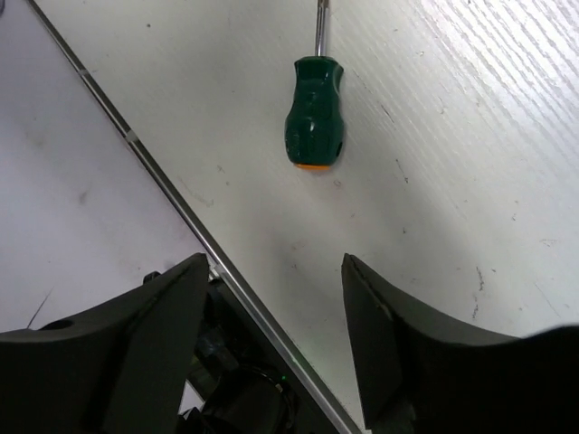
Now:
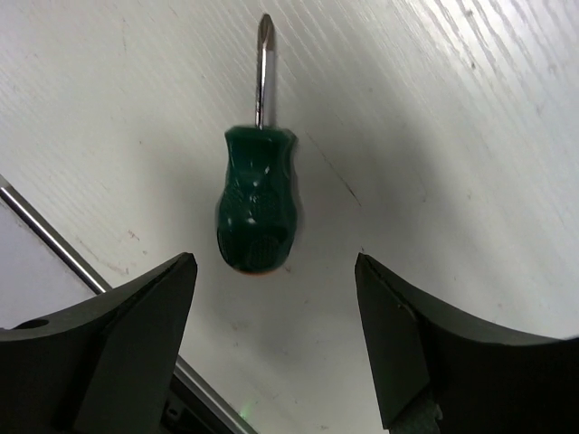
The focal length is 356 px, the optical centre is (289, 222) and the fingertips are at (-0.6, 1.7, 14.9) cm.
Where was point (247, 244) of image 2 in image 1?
[305, 137]
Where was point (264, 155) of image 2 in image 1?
[320, 73]
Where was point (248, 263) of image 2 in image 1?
[306, 155]
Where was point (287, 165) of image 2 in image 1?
[337, 85]
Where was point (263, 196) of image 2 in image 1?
[318, 102]
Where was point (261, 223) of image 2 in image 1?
[316, 122]
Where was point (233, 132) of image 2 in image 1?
[300, 60]
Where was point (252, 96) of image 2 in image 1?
[313, 41]
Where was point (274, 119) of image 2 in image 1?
[328, 54]
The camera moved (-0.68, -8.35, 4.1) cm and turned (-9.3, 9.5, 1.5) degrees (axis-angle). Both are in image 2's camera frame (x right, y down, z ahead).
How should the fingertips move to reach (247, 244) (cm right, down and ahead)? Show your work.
Match in image 1: (305, 137)
Lens distortion: small
With the camera's turn undone = (305, 137) rotated by (9.3, -9.5, -1.5) degrees = (242, 72)
Shift in y = 72 - 244 = -172 px
Pixels from centre = 72 - 222 = -150 px
Depth = (focal length · move down - pixels from centre · move ahead) / shift = (356 · (-8.35) - (-150) · 4.1) / (-172) = (-2972.6 - (-615)) / (-172) = -2357.6 / (-172) = 13.7 cm
Right of the camera = (x - centre x) · depth / focal length = (247 - 289) · 13.7 / 356 = -1.6 cm
Down from the camera = (y - centre y) · depth / focal length = (244 - 222) · 13.7 / 356 = 0.8 cm
Offset = (right, down, depth) - fingertips = (-1.6, 0.8, 13.7) - (-0.6, 1.7, 14.9) = (-1.0, -0.9, -1.2) cm
Between the fingers? maybe
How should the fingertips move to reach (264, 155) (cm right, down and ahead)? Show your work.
Match in image 1: (320, 73)
Lens distortion: small
With the camera's turn undone = (320, 73) rotated by (9.3, -9.5, -1.5) degrees = (256, -1)
Shift in y = -1 - 155 = -156 px
Pixels from centre = -1 - 222 = -223 px
Depth = (focal length · move down - pixels from centre · move ahead) / shift = (356 · (-8.35) - (-223) · 4.1) / (-156) = (-2972.6 - (-914.3)) / (-156) = -2058.3 / (-156) = 13.2 cm
Right of the camera = (x - centre x) · depth / focal length = (264 - 289) · 13.2 / 356 = -0.9 cm
Down from the camera = (y - centre y) · depth / focal length = (155 - 222) · 13.2 / 356 = -2.5 cm
Offset = (right, down, depth) - fingertips = (-0.9, -2.5, 13.2) - (-0.6, 1.7, 14.9) = (-0.3, -4.2, -1.7) cm
Between the fingers? no
